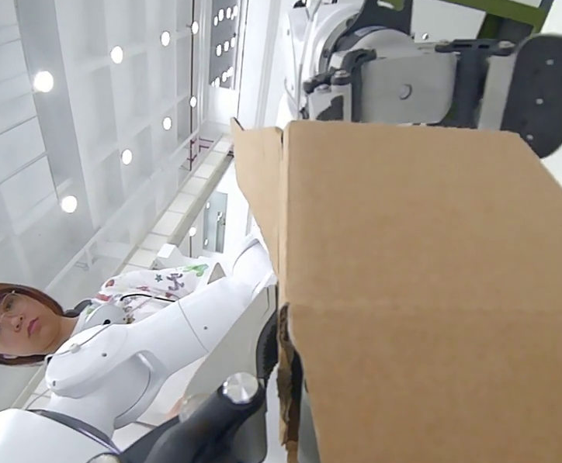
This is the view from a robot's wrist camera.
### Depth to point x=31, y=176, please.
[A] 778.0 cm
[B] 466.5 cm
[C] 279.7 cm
B

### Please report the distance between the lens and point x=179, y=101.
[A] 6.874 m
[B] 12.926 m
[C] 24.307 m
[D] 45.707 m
A

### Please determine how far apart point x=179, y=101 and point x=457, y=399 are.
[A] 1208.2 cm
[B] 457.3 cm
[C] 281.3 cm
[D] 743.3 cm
D

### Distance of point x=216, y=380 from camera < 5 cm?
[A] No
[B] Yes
A

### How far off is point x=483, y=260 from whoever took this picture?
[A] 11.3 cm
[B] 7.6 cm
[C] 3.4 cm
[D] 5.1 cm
B

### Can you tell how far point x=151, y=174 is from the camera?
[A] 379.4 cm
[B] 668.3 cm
B

